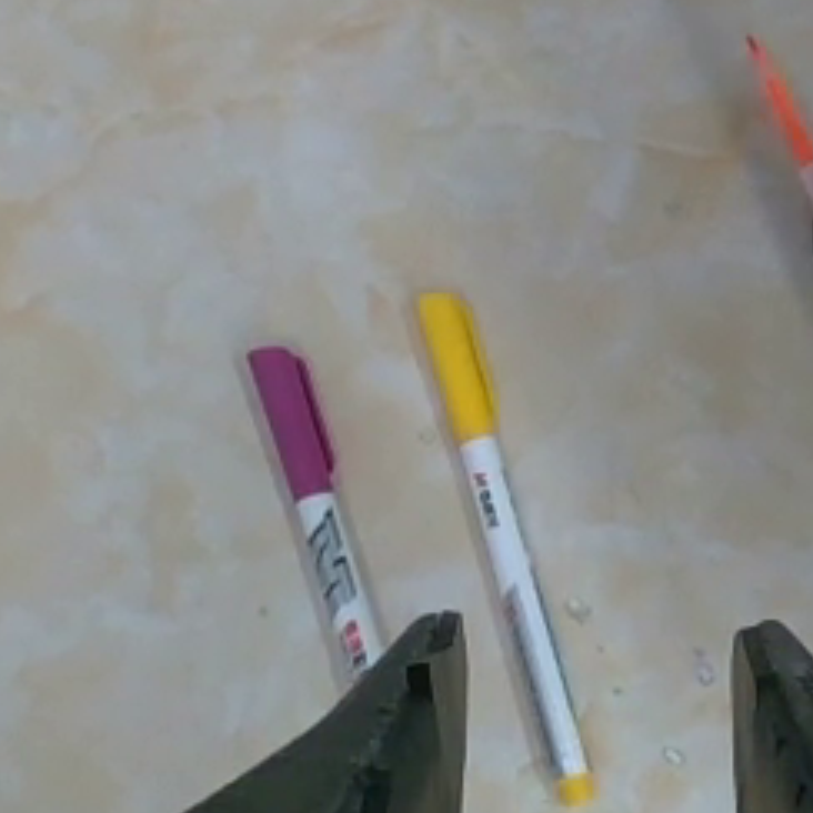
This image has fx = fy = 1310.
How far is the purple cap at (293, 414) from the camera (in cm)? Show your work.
True size ~ 4.0 cm
Opposite edges: (272, 347), (317, 490)
Apparent size = sqrt((317 - 272)**2 + (490 - 347)**2) = 150 px
Depth = focal length * true size / apparent size = 1310 * 4.0 / 150 = 34.9 cm
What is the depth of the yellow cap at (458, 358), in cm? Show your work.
True size ~ 3.9 cm
Opposite edges: (440, 296), (480, 433)
Apparent size = sqrt((480 - 440)**2 + (433 - 296)**2) = 143 px
Depth = focal length * true size / apparent size = 1310 * 3.9 / 143 = 35.7 cm
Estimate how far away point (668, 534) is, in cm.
36.4
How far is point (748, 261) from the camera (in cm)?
38.5
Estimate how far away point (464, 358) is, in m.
0.353
